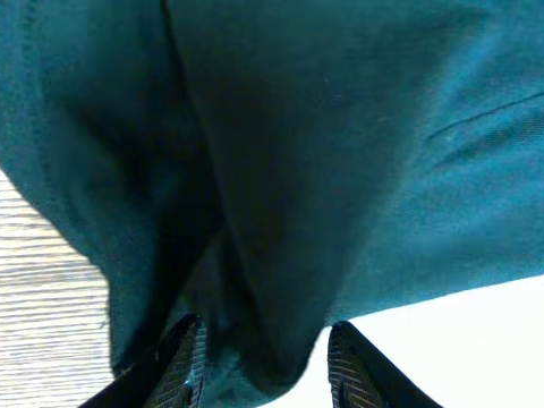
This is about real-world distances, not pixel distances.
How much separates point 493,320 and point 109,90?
18.2 centimetres

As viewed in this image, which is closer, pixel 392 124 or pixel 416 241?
pixel 392 124

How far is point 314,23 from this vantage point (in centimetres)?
11.0

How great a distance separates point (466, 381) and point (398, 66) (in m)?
0.156

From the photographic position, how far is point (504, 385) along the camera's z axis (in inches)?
7.19

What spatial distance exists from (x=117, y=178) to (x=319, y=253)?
76 mm

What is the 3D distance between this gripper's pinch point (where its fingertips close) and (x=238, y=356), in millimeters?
59

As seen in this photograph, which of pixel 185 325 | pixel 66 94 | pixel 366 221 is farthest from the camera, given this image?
pixel 366 221

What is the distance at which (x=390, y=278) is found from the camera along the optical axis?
147mm

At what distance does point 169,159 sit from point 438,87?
9.1cm

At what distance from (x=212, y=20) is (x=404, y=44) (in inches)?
2.31

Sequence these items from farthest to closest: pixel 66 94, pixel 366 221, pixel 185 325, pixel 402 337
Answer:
pixel 402 337 > pixel 366 221 > pixel 66 94 > pixel 185 325

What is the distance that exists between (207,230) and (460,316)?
0.118 meters

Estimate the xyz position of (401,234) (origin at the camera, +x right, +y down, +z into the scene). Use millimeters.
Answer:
(49, 11, 141)

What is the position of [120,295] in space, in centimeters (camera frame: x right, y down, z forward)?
(-5.8, 3.5, 14.1)

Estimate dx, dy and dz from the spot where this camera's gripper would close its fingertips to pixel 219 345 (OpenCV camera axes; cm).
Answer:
(-1.9, 2.2, 5.0)

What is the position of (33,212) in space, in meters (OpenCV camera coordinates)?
(-0.087, 0.003, 0.132)

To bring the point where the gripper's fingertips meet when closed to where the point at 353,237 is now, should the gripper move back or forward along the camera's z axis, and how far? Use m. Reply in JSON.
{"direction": "forward", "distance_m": 0.041}

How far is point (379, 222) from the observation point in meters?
0.136

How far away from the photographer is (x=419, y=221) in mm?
138

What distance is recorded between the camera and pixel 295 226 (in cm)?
13.3

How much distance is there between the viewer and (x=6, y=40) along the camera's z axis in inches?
4.18

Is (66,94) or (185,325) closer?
(185,325)

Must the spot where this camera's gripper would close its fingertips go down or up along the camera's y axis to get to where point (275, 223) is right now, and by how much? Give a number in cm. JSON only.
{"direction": "up", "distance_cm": 2.7}

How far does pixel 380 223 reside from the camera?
13.7 centimetres

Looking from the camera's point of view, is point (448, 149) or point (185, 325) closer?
point (185, 325)

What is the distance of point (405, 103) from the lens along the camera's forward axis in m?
0.118
